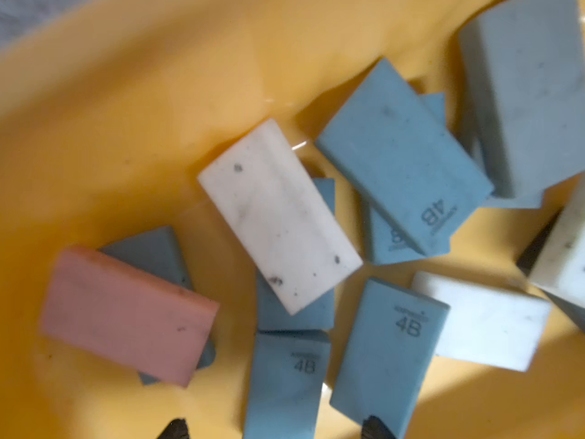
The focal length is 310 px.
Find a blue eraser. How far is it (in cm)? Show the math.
Pixel: (292, 355)
Endpoints: (249, 390), (319, 400)
Size in the image = sqrt((319 - 249)^2 + (400 - 390)^2) = 71 px
Physical size ≈ 2.4 cm
Depth = focal length * physical size / size in the image = 310 * 2.4 / 71 = 10.5 cm
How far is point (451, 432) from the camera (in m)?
0.12
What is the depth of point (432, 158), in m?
0.08
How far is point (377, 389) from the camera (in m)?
0.10
